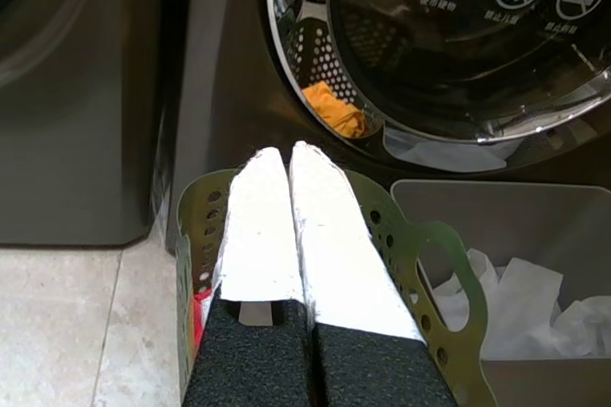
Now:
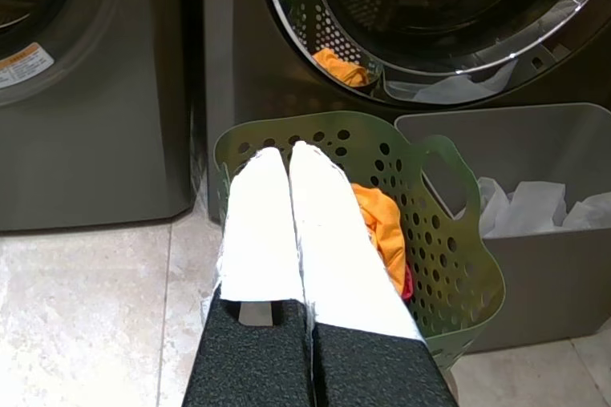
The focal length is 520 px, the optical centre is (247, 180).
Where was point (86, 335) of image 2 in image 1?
[4, 383]
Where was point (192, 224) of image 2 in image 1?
[145, 254]
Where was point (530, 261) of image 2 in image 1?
[525, 380]
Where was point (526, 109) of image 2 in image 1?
[535, 187]
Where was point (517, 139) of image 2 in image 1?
[518, 216]
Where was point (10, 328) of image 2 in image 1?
out of view
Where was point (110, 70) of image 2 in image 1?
[66, 81]
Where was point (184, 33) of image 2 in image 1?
[161, 47]
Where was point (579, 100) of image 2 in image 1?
[591, 183]
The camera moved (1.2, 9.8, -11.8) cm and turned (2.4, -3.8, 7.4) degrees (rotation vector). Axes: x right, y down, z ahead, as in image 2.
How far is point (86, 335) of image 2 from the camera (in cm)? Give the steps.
In image 1: (4, 383)
Lens distortion: small
Corrected for the turn = (4, 383) rotated by (-2.4, 3.8, -7.4) degrees = (70, 430)
Parallax in y = 430 − 335 = 95 px
Pixels from centre = 430 − 180 = 250 px
Depth = (focal length × move down − pixels from centre × move ahead) ÷ parallax = (520 × 9.8 − 250 × (-11.8)) ÷ 95 = (5096 − (-2950)) ÷ 95 = 8046 ÷ 95 = 84.7 cm
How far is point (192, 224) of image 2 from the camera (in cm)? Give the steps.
In image 1: (145, 254)
Lens distortion: small
Corrected for the turn = (145, 254) rotated by (-2.4, 3.8, -7.4) degrees = (191, 286)
Parallax in y = 286 − 224 = 62 px
Pixels from centre = 286 − 180 = 106 px
Depth = (focal length × move down − pixels from centre × move ahead) ÷ parallax = (520 × 9.8 − 106 × (-11.8)) ÷ 62 = (5096 − (-1250.8)) ÷ 62 = 6346.8 ÷ 62 = 102.4 cm
